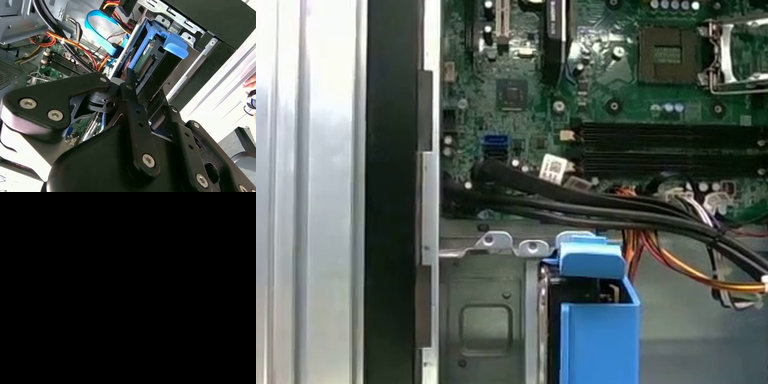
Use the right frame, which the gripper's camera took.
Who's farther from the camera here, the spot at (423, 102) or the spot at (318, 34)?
The spot at (318, 34).
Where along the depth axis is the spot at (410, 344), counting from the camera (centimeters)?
19.2 centimetres.
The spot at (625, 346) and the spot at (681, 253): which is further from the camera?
The spot at (681, 253).
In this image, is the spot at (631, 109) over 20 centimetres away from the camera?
Yep.
